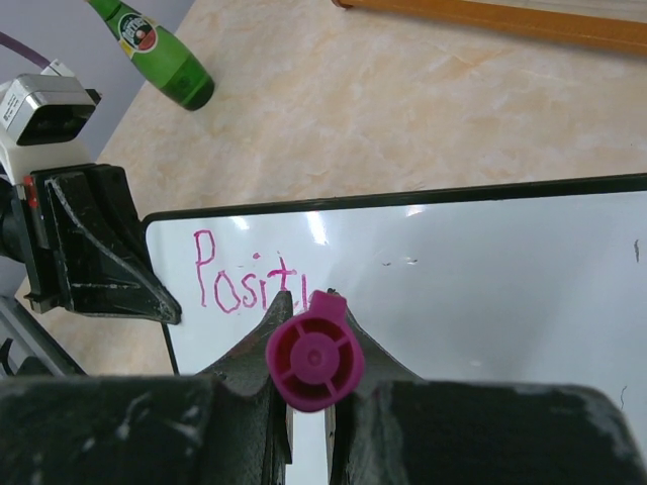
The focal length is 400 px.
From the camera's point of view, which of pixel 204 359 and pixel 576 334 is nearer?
pixel 576 334

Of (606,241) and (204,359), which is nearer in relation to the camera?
(606,241)

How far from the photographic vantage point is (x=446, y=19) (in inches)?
14.94

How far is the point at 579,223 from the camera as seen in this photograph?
0.141m

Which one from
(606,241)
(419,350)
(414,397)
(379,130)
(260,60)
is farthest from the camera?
(260,60)

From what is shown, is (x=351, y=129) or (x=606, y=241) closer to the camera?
(x=606, y=241)

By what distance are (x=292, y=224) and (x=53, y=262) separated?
188 mm

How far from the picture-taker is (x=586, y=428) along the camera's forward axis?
0.109ft

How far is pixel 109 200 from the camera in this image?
0.279 m

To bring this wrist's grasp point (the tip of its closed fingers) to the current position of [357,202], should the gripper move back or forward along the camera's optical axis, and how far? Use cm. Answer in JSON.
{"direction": "forward", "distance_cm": 3.3}

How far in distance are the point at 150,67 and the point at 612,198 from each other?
1.730ft

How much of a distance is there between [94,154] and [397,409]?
801 millimetres

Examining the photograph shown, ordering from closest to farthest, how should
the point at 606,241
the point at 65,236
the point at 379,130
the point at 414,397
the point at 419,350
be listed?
1. the point at 414,397
2. the point at 606,241
3. the point at 419,350
4. the point at 65,236
5. the point at 379,130

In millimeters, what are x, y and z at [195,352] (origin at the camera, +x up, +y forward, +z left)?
(-74, 274, 89)

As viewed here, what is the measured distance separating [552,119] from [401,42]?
0.620 feet

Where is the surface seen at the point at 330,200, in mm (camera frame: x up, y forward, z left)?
(22, 189, -3)

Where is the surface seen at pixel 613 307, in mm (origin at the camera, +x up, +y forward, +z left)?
(-23, 143, -106)

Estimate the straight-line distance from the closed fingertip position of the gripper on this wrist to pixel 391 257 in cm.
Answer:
4.9

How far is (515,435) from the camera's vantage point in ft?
0.105

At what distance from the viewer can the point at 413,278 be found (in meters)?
0.178

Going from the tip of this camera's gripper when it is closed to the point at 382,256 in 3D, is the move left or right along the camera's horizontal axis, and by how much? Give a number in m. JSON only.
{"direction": "right", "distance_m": 0.031}

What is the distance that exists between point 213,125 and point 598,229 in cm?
48.9

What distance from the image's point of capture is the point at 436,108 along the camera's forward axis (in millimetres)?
366

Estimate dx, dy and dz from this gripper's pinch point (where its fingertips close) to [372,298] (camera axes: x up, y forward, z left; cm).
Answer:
(-0.5, 4.3, -2.7)

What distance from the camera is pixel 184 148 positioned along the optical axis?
546 mm

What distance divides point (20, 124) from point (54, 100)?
26 mm

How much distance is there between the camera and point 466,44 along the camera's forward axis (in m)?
0.376
